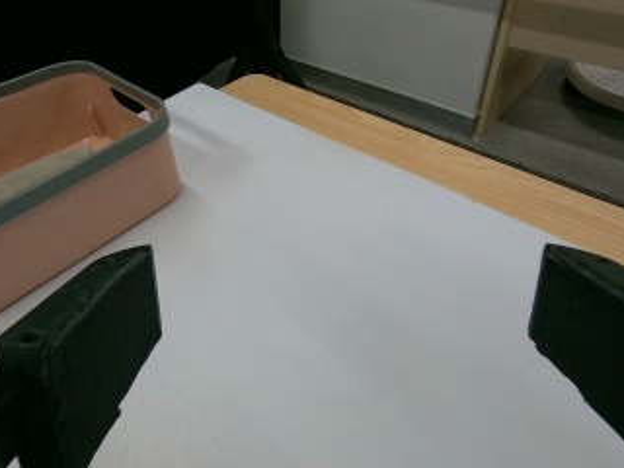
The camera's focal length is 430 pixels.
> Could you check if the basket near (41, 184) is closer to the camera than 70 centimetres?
yes
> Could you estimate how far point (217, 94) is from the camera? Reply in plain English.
The z-distance from the camera to point (217, 94) is 55.6 centimetres.
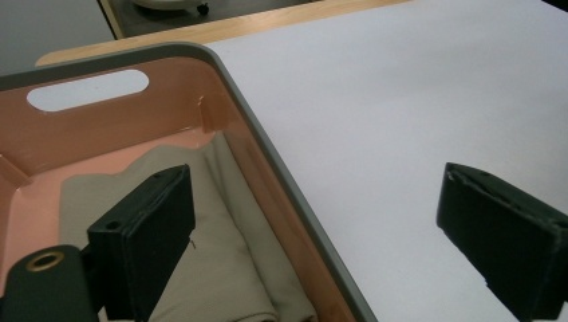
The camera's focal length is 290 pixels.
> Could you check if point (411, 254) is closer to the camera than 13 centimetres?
no
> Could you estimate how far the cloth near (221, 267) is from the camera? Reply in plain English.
The z-distance from the camera to the cloth near (221, 267) is 16.3 centimetres.
